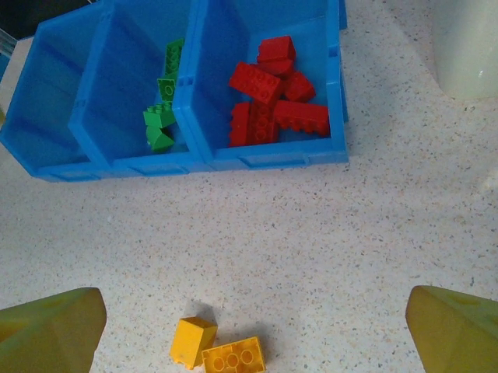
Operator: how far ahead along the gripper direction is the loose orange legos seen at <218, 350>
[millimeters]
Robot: Roughly 136 mm.
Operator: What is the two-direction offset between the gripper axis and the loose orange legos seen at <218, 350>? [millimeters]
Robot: Left by 35 mm / down by 212 mm.
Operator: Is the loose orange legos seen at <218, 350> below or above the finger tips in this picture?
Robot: Below.
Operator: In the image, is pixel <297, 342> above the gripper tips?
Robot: No.
